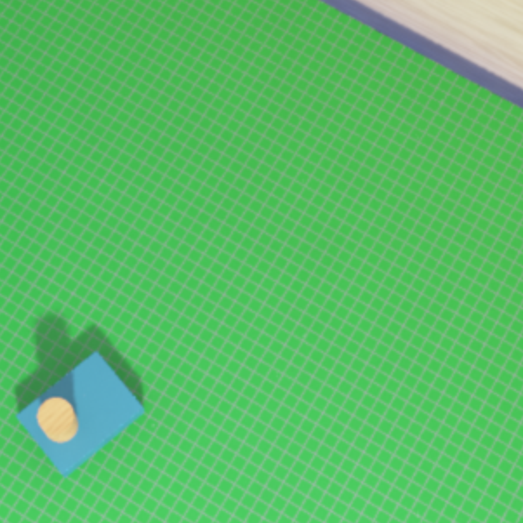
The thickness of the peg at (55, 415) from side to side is 30 mm.
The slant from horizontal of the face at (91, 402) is 0°.
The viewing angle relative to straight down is 17°.
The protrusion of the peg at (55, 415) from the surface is 50 mm.
